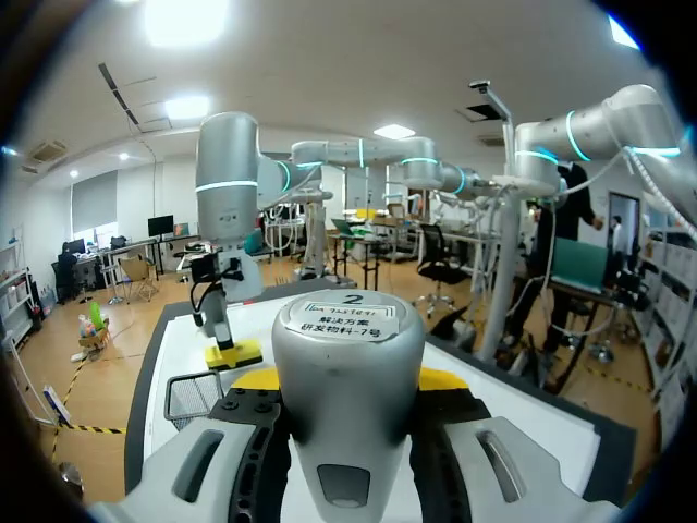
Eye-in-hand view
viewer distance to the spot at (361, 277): 3.53 metres
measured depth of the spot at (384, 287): 3.18 metres
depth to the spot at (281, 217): 4.66 metres
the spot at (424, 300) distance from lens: 2.60 metres
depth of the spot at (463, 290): 3.00 metres
